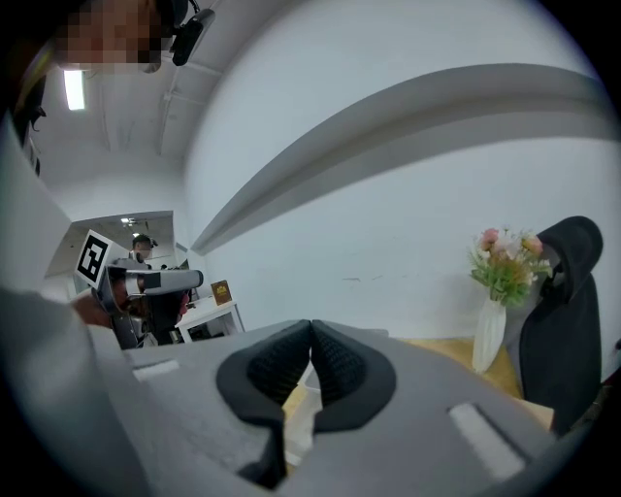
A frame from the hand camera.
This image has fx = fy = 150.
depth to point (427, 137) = 35.3 cm
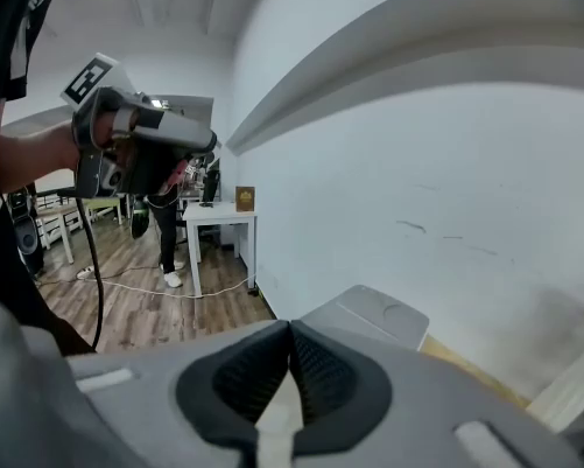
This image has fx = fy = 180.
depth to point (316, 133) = 73.1 cm
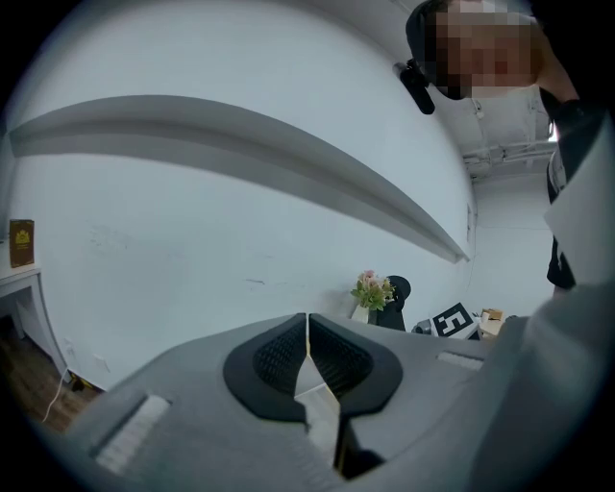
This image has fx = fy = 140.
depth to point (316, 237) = 65.1 cm
